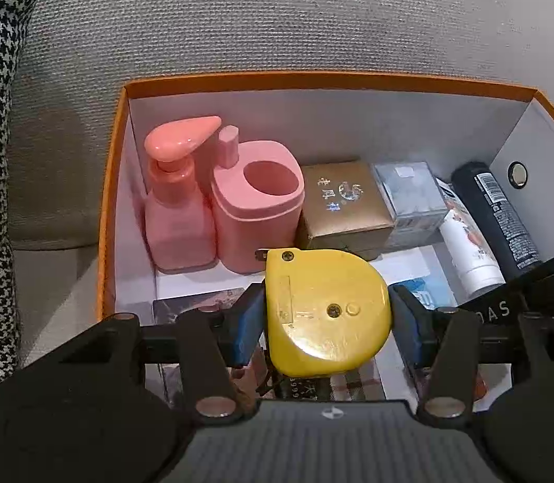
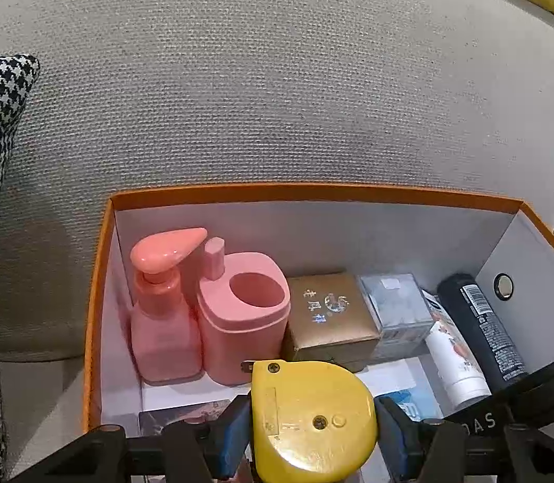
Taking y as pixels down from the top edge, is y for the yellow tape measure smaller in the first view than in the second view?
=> Yes
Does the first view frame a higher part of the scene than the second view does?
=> No
